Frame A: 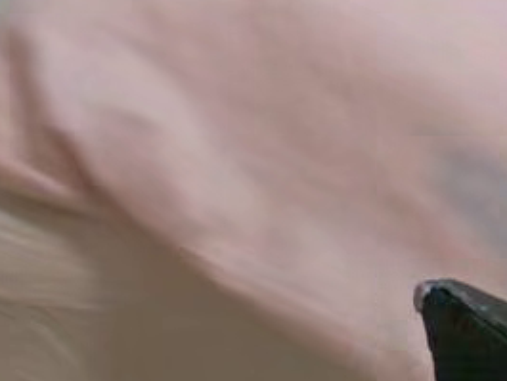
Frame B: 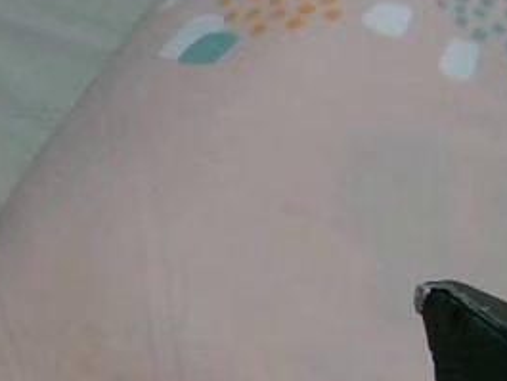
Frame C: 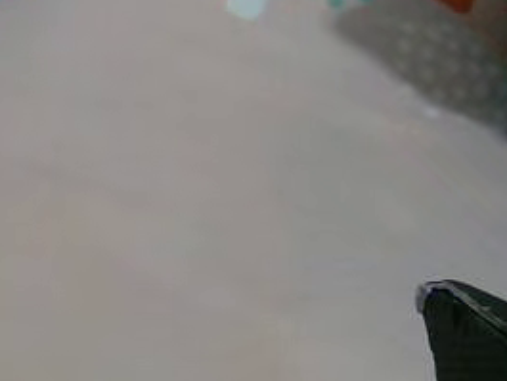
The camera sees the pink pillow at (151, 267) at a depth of 22.2 centimetres.
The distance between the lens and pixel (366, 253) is 24.4 centimetres.
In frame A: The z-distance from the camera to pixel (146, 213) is 35.8 centimetres.
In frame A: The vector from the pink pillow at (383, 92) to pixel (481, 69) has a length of 3.9 centimetres.
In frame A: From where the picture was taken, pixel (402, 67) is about 33.8 centimetres away.
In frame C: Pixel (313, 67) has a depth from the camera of 28.6 centimetres.
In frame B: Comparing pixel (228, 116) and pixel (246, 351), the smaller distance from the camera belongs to pixel (246, 351).
